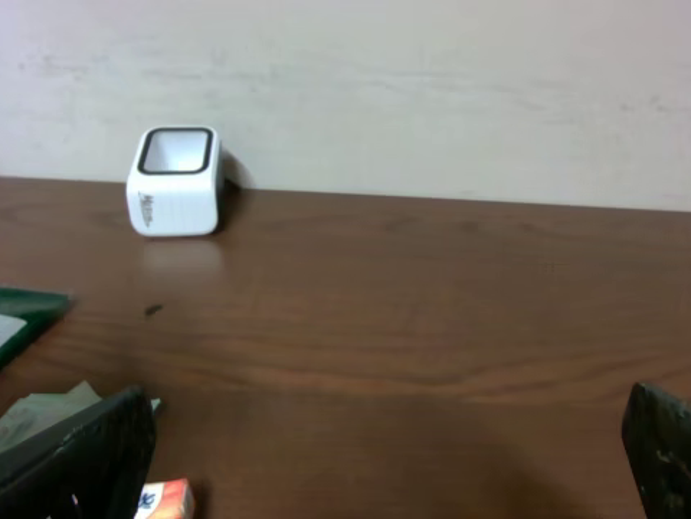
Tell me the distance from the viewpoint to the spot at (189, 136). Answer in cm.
Roughly 53.6 centimeters from the viewpoint.
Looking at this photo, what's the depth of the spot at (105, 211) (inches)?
Around 22.4 inches.
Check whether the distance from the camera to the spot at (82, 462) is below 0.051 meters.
No.
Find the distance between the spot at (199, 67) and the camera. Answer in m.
Approximately 0.556 meters.
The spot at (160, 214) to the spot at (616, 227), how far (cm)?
Estimated: 52.9 centimeters.
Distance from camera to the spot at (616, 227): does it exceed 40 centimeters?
Yes.
